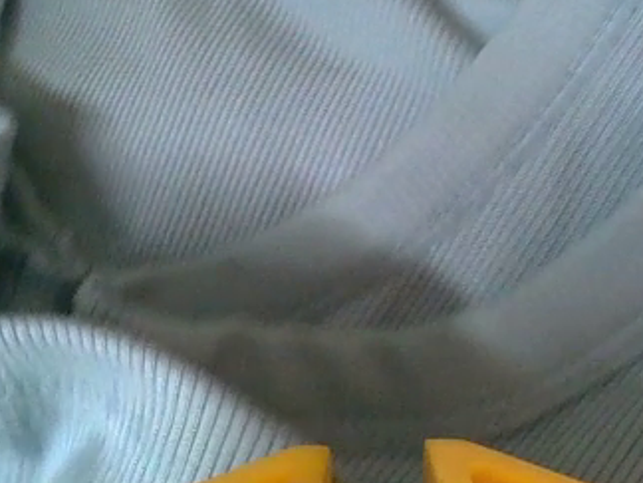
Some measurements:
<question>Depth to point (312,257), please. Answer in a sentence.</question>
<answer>The depth of point (312,257) is 14.2 centimeters.</answer>
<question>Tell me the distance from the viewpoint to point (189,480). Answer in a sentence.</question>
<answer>The image puts point (189,480) at a depth of 10.0 centimeters.</answer>
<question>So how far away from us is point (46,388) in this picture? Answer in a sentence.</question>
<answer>Point (46,388) lies at roughly 11.3 centimeters from the camera.</answer>
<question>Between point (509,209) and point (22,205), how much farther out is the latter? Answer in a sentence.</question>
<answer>From the viewpoint, point (22,205) is farther than point (509,209) by approximately 2.1 centimeters.</answer>
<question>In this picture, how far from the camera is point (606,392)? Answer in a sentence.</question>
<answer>From the lens, point (606,392) is about 12.3 centimeters away.</answer>
